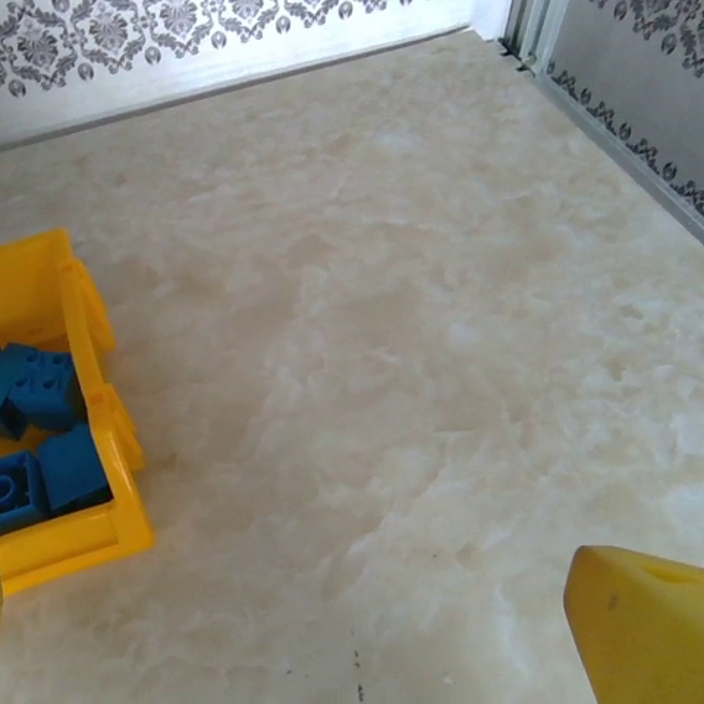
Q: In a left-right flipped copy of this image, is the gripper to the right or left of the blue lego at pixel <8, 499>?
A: Left
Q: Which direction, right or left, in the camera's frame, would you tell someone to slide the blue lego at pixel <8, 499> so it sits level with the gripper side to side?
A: Right
